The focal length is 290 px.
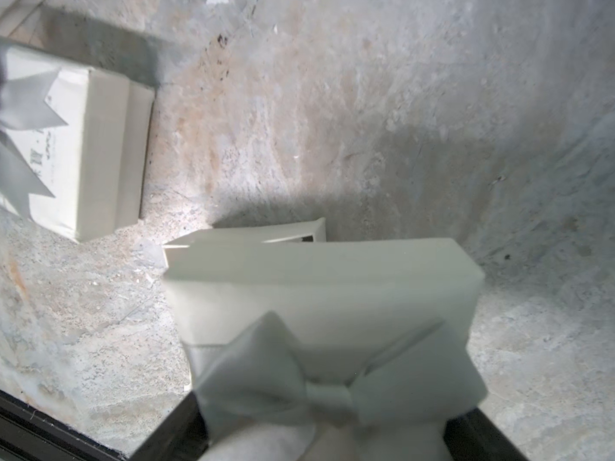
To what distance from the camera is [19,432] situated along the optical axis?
23.4 cm

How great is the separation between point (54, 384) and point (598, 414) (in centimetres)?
34.0

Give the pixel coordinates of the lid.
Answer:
(325, 294)

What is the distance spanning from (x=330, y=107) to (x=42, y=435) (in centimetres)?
30.6

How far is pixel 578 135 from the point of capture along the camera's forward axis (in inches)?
4.73

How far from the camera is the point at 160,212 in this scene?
0.565ft

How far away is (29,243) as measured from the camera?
19.8 centimetres

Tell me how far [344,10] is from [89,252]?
0.640 ft

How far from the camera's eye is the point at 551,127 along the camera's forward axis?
0.122 m

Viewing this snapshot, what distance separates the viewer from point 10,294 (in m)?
0.210

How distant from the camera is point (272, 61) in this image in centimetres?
14.2

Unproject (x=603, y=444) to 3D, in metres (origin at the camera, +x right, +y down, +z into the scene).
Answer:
(0.153, 0.103, 0.144)

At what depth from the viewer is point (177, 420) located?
0.243 feet

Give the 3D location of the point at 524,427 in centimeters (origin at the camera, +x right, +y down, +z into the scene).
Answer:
(11.6, 9.8, 15.1)

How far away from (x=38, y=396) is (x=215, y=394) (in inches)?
9.81

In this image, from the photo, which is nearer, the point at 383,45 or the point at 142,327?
the point at 383,45

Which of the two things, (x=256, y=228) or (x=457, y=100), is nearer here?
(x=457, y=100)
